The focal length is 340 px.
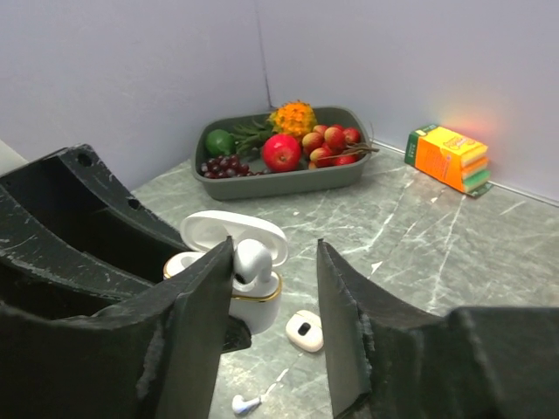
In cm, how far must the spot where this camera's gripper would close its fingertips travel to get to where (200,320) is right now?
5.4

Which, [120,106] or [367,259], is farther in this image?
[120,106]

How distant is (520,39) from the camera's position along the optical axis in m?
0.519

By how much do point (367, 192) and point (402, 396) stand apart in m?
0.622

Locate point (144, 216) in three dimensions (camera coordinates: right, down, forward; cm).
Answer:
(-7.3, 0.5, 17.6)

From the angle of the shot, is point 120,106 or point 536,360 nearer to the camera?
point 536,360

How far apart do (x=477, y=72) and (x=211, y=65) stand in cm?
55.4

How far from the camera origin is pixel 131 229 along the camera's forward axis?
0.553 feet

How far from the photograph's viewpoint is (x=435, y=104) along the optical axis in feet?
2.205

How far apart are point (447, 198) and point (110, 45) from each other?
2.220 feet

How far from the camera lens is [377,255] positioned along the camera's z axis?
54.0 cm

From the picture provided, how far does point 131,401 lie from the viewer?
0.210ft

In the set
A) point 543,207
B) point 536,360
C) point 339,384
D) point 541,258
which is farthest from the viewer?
point 543,207

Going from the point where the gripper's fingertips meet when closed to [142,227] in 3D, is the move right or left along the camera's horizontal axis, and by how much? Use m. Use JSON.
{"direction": "left", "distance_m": 0.066}

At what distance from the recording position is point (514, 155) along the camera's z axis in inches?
24.36

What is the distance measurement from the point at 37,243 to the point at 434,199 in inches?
24.26

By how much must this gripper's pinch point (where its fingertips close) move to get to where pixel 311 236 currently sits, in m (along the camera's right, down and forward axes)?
(0.048, 0.031, 0.433)

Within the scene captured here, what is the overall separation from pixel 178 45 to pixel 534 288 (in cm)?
76.9

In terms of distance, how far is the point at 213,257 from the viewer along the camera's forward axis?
124mm

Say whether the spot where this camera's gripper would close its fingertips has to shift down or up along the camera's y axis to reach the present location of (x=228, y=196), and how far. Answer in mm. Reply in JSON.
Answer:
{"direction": "up", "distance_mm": 39}

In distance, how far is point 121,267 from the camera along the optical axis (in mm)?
183

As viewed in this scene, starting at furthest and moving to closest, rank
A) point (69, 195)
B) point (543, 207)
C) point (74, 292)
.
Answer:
point (543, 207) → point (69, 195) → point (74, 292)

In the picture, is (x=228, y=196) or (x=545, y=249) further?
(x=228, y=196)

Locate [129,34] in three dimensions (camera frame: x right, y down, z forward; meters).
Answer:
(-0.293, -0.325, 0.638)

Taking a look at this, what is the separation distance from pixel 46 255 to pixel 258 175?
0.496m

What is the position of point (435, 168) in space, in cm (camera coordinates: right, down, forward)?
(28.6, -7.6, 65.5)

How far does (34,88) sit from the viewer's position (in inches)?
22.20
